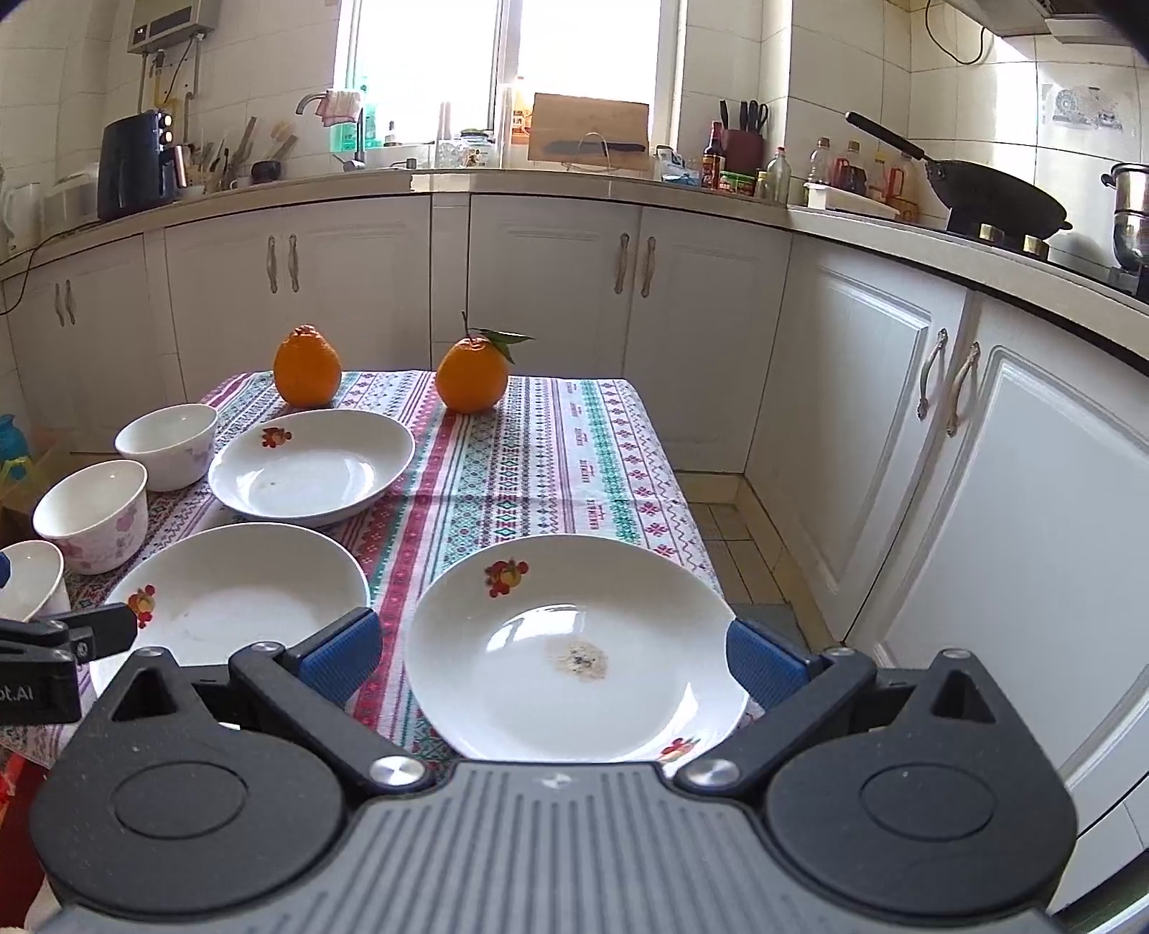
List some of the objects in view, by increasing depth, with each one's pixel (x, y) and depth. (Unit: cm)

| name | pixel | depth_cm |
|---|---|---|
| white floral bowl | [164, 445] | 42.8 |
| orange fruit | [307, 371] | 54.0 |
| orange fruit | [472, 377] | 55.4 |
| knife block | [744, 151] | 129.8 |
| green plastic bottle | [342, 136] | 129.9 |
| wooden cutting board | [570, 120] | 132.0 |

